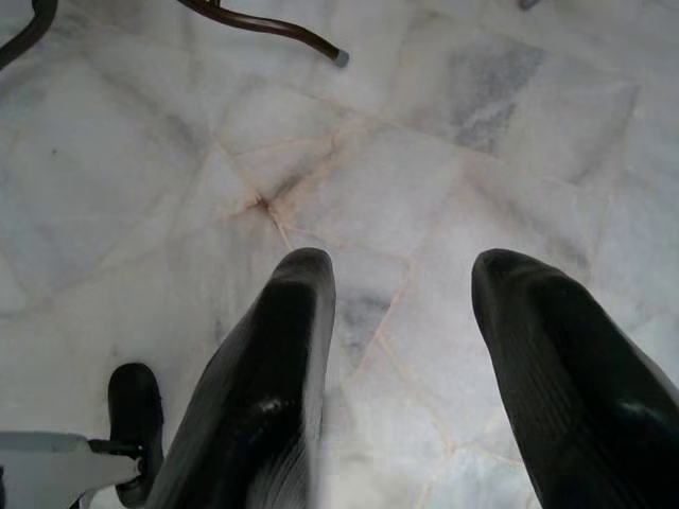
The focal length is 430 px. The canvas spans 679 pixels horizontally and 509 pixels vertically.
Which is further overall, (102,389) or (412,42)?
(412,42)

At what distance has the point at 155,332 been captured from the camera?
2.200 feet

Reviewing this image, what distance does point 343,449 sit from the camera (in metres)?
0.648

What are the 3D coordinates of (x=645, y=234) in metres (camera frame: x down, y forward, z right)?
(-0.029, 0.740, 0.525)

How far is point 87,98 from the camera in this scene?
81.1 centimetres

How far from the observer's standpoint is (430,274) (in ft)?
2.326

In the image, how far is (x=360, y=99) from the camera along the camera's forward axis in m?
0.776

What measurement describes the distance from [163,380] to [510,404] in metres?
0.670

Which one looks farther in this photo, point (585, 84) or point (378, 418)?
point (585, 84)

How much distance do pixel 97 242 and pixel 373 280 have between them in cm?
45.7

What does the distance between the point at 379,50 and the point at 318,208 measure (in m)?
0.335

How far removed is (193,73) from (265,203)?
0.296 metres

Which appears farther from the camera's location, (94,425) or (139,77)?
(139,77)

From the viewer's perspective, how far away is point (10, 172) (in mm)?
759

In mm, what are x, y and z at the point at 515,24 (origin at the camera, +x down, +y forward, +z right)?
(-447, 842, 343)

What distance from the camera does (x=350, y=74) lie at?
78.9cm

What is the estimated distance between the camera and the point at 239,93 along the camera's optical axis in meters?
0.773

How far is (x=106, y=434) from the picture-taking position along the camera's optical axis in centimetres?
63.6

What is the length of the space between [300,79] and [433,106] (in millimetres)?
246

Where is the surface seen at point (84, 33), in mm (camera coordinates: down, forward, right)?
(-437, 855, -512)

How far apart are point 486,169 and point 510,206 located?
3.06 inches
